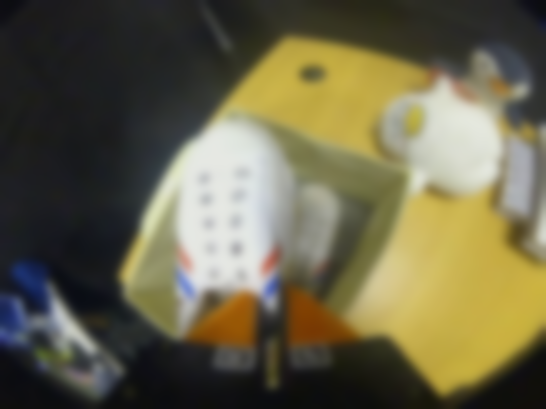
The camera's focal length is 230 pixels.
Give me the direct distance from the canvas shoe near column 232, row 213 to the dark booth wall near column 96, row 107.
approximately 703 mm
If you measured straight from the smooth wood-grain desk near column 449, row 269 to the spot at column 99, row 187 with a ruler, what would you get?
approximately 990 mm
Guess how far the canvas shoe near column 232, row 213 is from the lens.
approximately 126 mm
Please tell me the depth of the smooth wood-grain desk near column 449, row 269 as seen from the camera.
approximately 272 mm
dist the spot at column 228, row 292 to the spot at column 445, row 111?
approximately 339 mm
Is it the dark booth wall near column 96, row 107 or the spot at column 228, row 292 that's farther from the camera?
the dark booth wall near column 96, row 107
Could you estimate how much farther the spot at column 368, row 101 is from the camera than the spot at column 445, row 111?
approximately 167 mm
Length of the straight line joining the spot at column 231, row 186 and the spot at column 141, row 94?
approximately 722 mm
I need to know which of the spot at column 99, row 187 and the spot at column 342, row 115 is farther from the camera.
the spot at column 99, row 187
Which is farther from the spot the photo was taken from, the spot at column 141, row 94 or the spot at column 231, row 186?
the spot at column 141, row 94
